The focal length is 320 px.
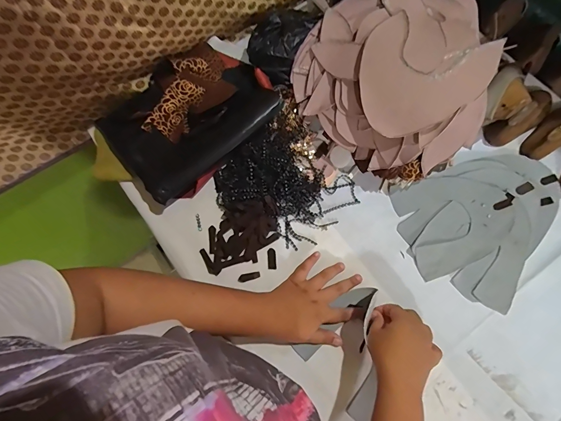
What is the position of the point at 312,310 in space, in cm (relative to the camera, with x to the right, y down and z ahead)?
(4.3, 13.5, 43.1)

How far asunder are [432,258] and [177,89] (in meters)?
0.488

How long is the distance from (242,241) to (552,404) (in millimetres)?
475

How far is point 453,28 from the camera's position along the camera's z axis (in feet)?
1.430

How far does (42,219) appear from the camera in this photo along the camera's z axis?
78.9 centimetres

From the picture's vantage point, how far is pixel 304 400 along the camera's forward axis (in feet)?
1.050

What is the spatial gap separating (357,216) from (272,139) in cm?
18.4

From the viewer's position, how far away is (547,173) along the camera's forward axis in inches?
20.59

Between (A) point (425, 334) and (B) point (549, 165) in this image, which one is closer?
(A) point (425, 334)

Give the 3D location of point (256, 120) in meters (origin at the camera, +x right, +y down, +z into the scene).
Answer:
(-0.037, -0.141, 0.503)

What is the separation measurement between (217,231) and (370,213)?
0.242m

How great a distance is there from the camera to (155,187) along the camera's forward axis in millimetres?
472

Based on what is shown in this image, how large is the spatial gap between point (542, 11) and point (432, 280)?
0.888m

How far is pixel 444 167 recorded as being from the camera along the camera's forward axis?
52.4 centimetres

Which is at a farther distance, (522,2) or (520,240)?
(522,2)

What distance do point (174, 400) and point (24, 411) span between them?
0.066 meters

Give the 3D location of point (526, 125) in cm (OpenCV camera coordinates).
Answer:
(40.2, -13.9, 52.6)

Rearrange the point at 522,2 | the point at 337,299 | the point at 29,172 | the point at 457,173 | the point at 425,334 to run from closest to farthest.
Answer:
the point at 425,334 < the point at 337,299 < the point at 457,173 < the point at 29,172 < the point at 522,2

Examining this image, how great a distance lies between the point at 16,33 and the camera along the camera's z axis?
395 millimetres

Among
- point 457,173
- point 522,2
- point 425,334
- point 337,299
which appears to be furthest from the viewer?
point 522,2

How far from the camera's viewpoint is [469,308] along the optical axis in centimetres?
46.5

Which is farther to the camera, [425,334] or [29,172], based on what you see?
[29,172]

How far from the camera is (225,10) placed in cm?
55.6
